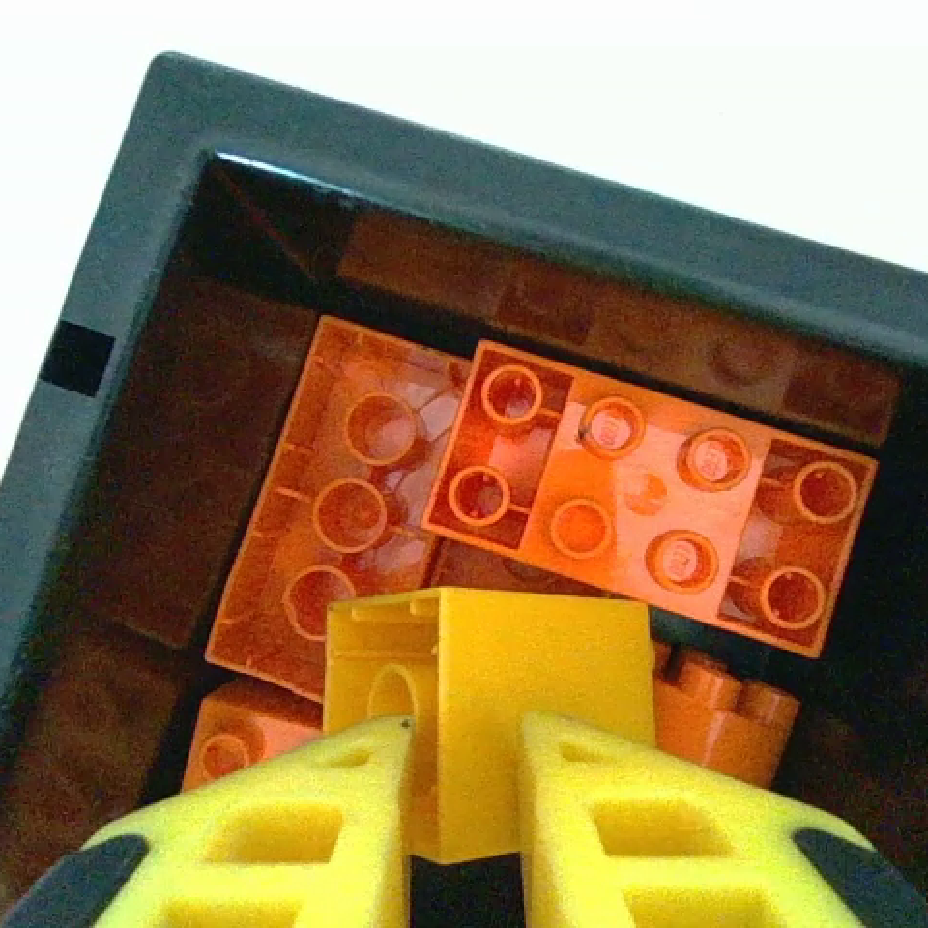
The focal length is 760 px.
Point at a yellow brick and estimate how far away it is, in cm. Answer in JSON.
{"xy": [492, 677], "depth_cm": 9.1}
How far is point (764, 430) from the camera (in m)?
0.12
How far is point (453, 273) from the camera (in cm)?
9.6
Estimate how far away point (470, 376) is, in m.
0.12
